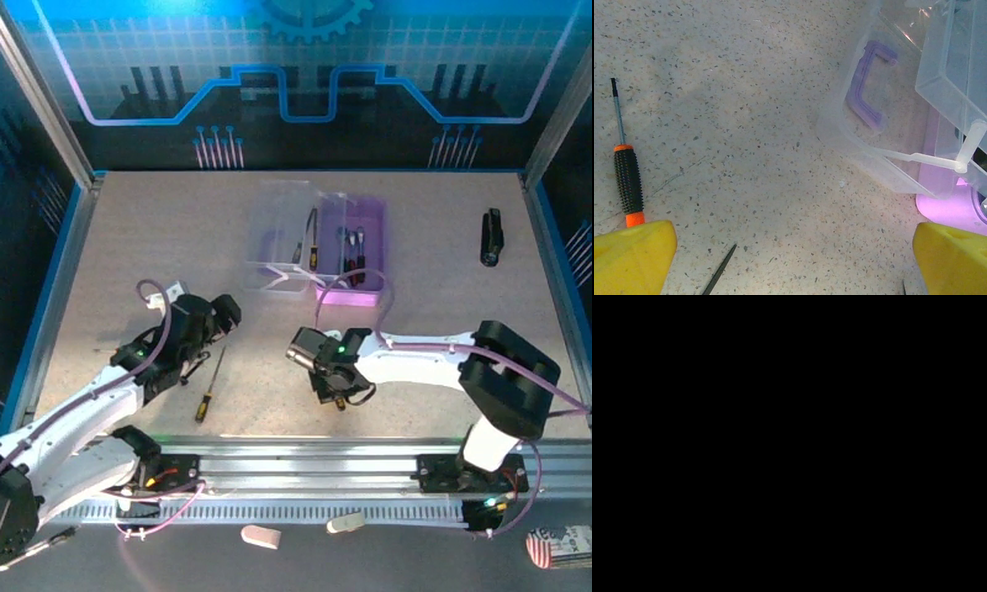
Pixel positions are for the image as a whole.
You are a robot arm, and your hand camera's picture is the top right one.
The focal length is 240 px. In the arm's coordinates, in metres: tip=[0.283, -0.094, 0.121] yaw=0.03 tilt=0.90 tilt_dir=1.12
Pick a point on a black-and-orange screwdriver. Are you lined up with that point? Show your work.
Black-and-orange screwdriver: at (627, 181)
Going straight down, the gripper lands at: (722, 226)
Gap right in the image ≈ -0.066 m
Gap up in the image ≈ 0.028 m
Image right, in the arm's axes = (cos(yaw), sin(yaw)) = (cos(0.03), sin(0.03)) = (1.000, 0.030)
Image up, in the arm's axes = (-sin(yaw), cos(yaw)) = (-0.030, 1.000)
Move = gap right × image right + gap up × image up = -0.066 × (1.000, 0.030) + 0.028 × (-0.030, 1.000) = (-0.067, 0.026) m
New position = tip + move = (0.283, -0.094) + (-0.067, 0.026) = (0.216, -0.068) m
Length of the move = √((-0.067)² + 0.026²) = 0.072 m
Lined up (within 0.02 m)? 0.072 ≥ 0.02, so no
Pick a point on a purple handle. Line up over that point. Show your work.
Purple handle: at (857, 83)
Going straight down, the gripper lands at: (722, 226)
Gap right in the image ≈ 0.146 m
Gap up in the image ≈ 0.165 m
Image right, in the arm's axes = (cos(yaw), sin(yaw)) = (cos(0.03), sin(0.03)) = (1.000, 0.030)
Image up, in the arm's axes = (-sin(yaw), cos(yaw)) = (-0.030, 1.000)
Move = gap right × image right + gap up × image up = 0.146 × (1.000, 0.030) + 0.165 × (-0.030, 1.000) = (0.141, 0.169) m
New position = tip + move = (0.283, -0.094) + (0.141, 0.169) = (0.424, 0.075) m
Length of the move = √(0.141² + 0.169²) = 0.220 m
Lined up to begin with (within 0.02 m)? 0.220 ≥ 0.02, so no
